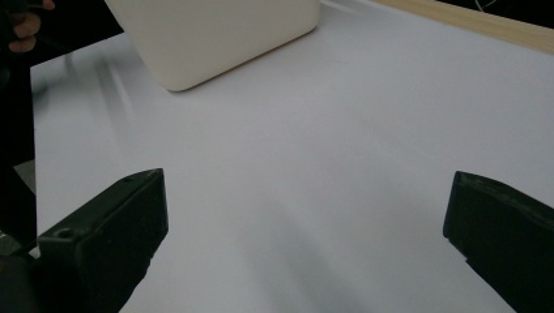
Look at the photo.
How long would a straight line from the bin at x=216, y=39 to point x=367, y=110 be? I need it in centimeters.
19.0

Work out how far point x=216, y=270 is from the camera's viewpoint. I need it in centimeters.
19.9

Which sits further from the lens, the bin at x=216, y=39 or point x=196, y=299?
bin at x=216, y=39

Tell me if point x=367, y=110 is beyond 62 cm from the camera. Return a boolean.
false

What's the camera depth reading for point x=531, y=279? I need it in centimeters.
6.5

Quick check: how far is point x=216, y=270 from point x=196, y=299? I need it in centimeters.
2.1

